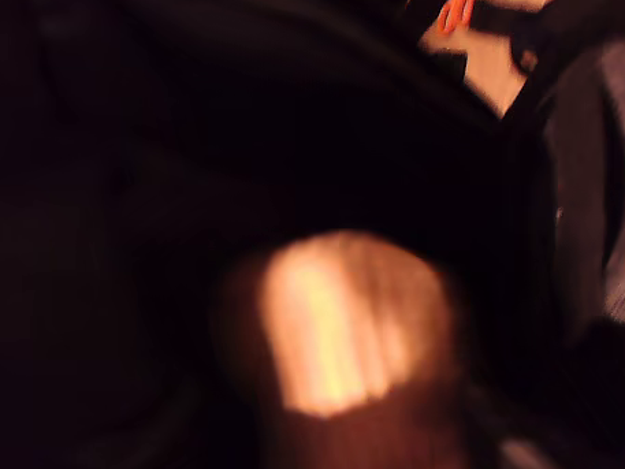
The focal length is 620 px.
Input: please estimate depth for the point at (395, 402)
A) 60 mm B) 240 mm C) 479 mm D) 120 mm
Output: D)
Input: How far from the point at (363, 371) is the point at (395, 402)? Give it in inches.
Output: 0.3 in
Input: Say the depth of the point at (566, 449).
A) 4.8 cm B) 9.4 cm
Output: B)
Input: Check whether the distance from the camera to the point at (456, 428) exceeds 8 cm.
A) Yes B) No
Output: A)
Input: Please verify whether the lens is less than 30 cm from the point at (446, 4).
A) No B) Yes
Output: A)
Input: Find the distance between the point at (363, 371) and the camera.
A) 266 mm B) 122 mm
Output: B)
